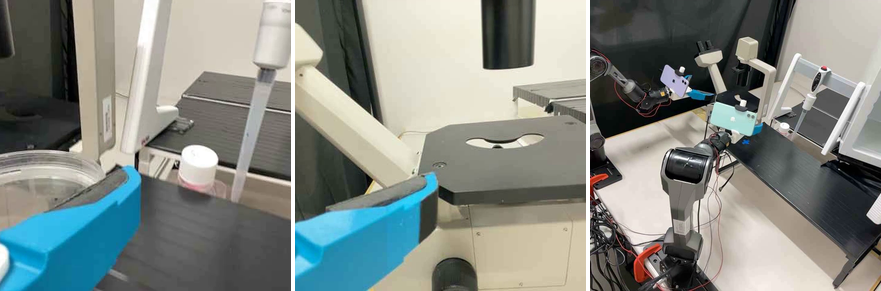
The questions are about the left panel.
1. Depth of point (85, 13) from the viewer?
Approximately 279 mm.
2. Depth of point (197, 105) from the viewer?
Approximately 563 mm.
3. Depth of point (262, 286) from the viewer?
Approximately 212 mm.
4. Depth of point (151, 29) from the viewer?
Approximately 331 mm.
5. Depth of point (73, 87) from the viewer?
Approximately 1097 mm.
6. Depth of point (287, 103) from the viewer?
Approximately 602 mm.
